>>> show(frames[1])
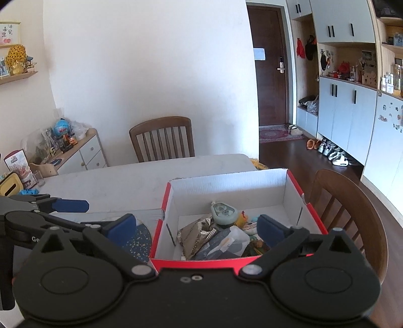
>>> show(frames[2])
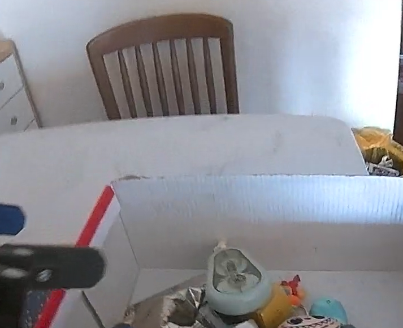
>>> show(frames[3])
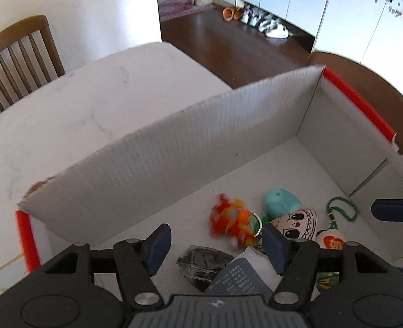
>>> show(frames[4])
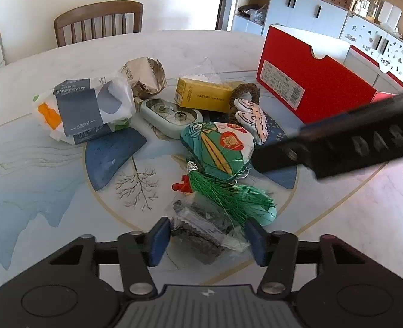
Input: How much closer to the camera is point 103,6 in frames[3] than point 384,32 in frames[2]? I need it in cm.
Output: 37.0 centimeters
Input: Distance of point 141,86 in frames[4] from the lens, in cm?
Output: 26.1 centimeters
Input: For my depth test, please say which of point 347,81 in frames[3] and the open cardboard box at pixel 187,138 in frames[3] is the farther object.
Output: Point 347,81 in frames[3]
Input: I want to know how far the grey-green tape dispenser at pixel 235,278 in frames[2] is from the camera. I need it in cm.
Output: 31.9 centimeters
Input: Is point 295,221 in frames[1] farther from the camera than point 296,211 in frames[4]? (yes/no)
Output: Yes
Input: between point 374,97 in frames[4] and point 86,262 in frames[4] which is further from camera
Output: Point 374,97 in frames[4]
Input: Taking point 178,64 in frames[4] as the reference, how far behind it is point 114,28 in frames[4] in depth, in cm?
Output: 55.9 centimeters
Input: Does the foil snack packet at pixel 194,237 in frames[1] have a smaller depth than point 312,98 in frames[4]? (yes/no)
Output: No
